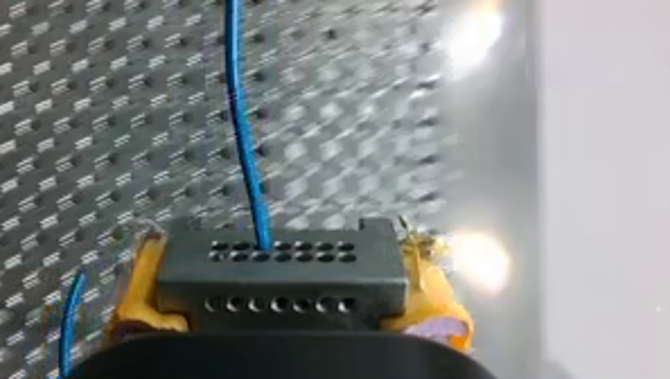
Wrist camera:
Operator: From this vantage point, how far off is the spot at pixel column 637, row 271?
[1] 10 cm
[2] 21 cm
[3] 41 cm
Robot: 3
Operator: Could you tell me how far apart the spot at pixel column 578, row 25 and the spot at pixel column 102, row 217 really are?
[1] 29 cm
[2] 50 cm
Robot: 1
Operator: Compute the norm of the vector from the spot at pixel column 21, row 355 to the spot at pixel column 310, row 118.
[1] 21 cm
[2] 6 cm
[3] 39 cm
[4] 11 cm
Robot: 1
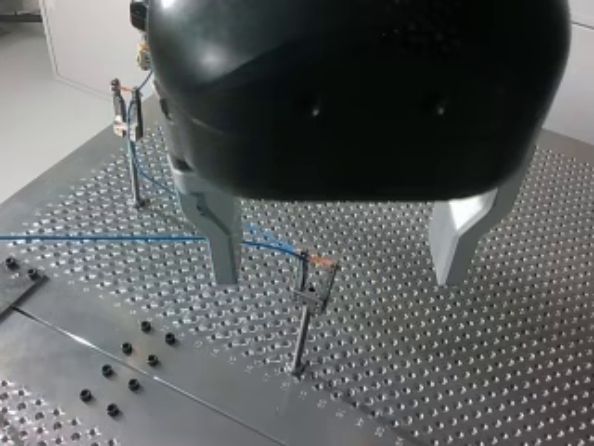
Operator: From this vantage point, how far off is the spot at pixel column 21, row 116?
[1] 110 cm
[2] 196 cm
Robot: 2
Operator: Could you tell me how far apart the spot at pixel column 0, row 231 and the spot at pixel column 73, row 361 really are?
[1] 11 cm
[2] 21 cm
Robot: 2
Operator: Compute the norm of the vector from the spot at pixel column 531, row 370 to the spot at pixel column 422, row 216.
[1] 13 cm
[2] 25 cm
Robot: 2
